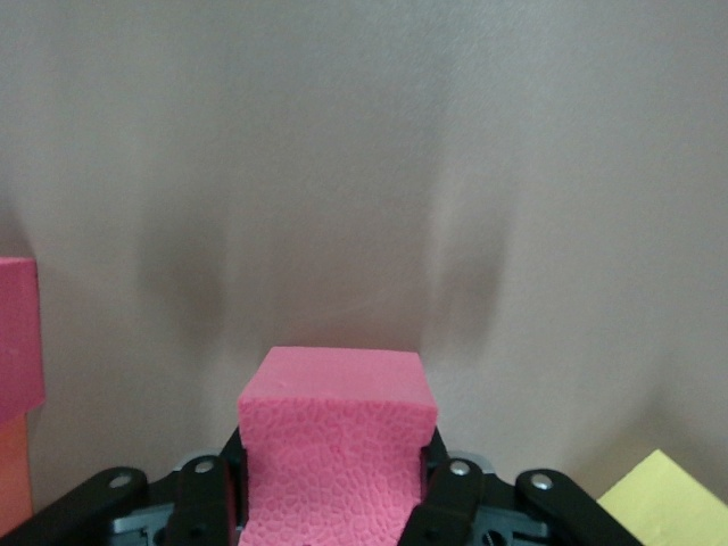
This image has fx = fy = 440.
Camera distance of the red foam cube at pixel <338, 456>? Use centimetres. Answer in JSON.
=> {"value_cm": 12.8}
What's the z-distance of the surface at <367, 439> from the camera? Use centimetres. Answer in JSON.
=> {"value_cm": 12.7}
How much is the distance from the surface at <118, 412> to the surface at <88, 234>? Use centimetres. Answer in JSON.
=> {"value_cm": 7.5}
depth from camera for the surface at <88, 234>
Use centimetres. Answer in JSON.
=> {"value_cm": 17.5}
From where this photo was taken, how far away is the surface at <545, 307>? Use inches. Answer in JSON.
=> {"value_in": 7.0}
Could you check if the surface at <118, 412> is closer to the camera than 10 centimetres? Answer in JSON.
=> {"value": false}
